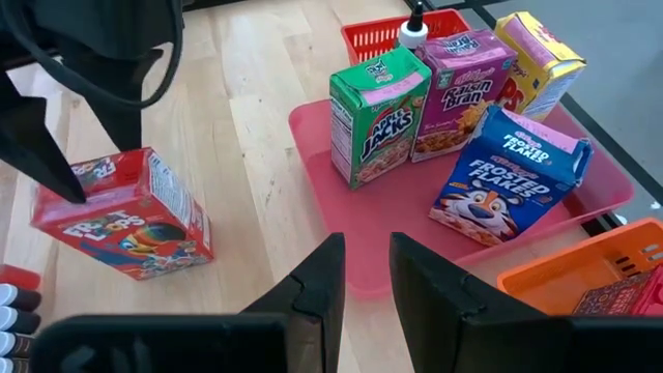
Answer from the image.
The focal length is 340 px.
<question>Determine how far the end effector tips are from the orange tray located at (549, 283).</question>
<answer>26.4 cm</answer>
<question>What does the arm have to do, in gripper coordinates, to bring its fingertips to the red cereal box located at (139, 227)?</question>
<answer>left: 14.4 cm, then down: 5.1 cm, then forward: 11.0 cm</answer>
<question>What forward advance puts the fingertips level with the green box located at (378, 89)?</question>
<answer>17.2 cm</answer>
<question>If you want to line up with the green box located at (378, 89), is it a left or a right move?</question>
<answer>right</answer>
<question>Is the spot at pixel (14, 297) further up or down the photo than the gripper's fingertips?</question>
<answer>down</answer>
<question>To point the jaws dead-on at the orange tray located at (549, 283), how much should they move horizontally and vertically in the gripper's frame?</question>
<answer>right: 17.8 cm, then down: 12.5 cm</answer>
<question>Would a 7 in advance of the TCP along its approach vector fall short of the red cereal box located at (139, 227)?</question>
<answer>no</answer>
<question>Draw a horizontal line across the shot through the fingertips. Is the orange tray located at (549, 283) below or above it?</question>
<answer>below</answer>
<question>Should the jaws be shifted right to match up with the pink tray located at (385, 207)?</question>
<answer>yes</answer>
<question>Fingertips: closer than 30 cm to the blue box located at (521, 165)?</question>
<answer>yes</answer>
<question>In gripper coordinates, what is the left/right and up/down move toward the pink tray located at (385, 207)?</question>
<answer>right: 4.2 cm, then down: 8.1 cm</answer>
